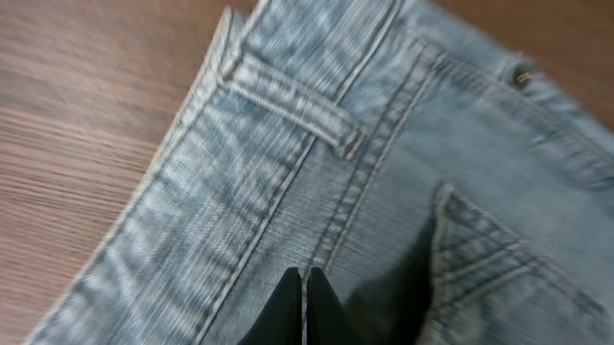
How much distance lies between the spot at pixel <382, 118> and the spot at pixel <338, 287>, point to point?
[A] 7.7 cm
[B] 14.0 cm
[A] 7.7 cm
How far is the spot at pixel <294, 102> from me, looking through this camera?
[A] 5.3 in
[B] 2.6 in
[A] 5.3 in
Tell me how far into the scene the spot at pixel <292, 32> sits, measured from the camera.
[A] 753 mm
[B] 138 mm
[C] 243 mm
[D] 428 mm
[B] 138 mm
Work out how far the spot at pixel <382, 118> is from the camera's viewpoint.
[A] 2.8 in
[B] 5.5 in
[B] 5.5 in
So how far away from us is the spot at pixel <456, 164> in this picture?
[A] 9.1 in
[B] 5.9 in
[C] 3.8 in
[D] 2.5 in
[B] 5.9 in
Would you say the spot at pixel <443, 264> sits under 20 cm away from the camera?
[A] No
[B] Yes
[B] Yes
